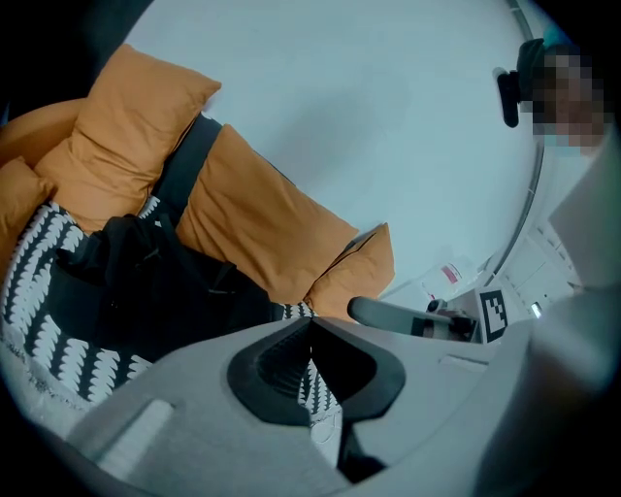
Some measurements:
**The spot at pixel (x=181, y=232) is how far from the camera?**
About 30.4 cm.

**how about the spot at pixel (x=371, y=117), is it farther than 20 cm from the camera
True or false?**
True.

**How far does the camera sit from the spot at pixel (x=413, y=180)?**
About 54.3 cm.

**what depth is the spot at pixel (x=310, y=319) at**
About 10.0 cm.

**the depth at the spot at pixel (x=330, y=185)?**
About 52.8 cm.

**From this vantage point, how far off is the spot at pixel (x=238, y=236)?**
About 33.6 cm.

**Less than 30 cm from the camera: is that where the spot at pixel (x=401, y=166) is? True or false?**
False.

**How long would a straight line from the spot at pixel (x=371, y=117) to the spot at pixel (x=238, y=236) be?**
About 55.9 cm.

